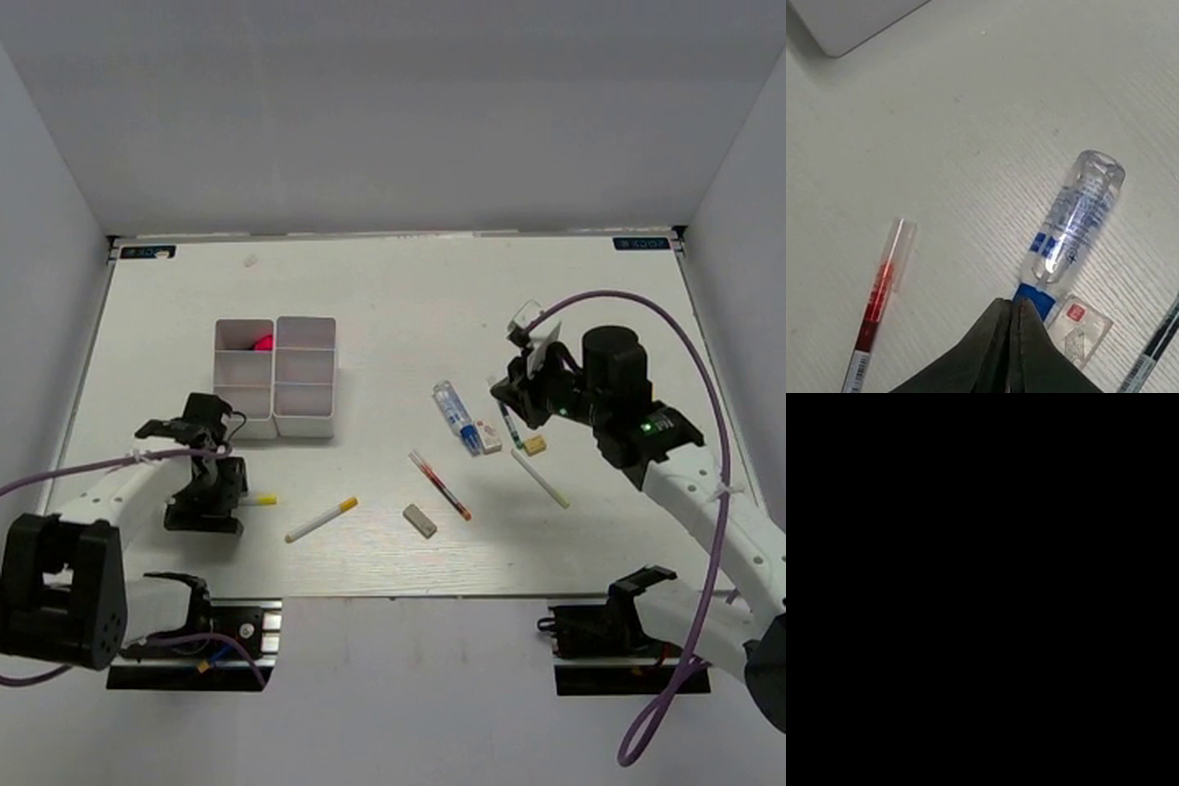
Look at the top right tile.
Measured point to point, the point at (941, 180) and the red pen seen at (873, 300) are 8.7cm apart.
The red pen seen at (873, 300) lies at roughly 32.6cm from the camera.
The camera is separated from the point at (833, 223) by 34.9cm.
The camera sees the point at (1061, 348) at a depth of 29.6cm.
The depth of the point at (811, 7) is 34.3cm.
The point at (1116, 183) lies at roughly 32.2cm from the camera.
